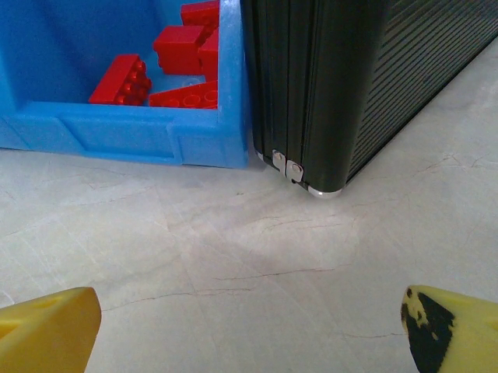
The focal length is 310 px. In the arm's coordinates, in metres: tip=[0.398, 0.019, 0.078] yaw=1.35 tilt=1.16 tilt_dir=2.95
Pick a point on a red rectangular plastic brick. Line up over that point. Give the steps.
Red rectangular plastic brick: at (125, 85)
Going straight down, the gripper lands at: (260, 351)
Error right in the picture ≈ -0.096 m
Error up in the picture ≈ 0.179 m
Picture right, in the arm's axes = (cos(yaw), sin(yaw)) = (cos(1.35), sin(1.35)) = (0.219, 0.976)
Picture up, in the arm's axes = (-sin(yaw), cos(yaw)) = (-0.976, 0.219)
Move = error right × picture right + error up × picture up = -0.096 × (0.219, 0.976) + 0.179 × (-0.976, 0.219) = (-0.196, -0.054) m
Target = tip + move = (0.398, 0.019) + (-0.196, -0.054) = (0.202, -0.035) m
Length of the move = √((-0.196)² + (-0.054)²) = 0.203 m
Lined up before moving (within 0.02 m)? 0.203 ≥ 0.02, so no
